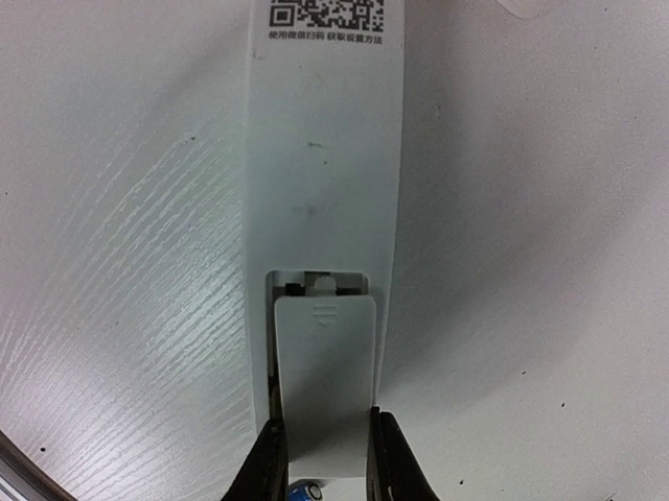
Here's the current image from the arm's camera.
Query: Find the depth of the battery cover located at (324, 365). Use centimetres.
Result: Close to 8.7 cm.
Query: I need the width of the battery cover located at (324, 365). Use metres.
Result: I'd estimate 0.024 m.
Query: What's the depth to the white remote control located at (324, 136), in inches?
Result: The depth is 2.9 in.
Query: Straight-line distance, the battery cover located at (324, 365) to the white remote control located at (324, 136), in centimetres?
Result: About 5.5 cm apart.
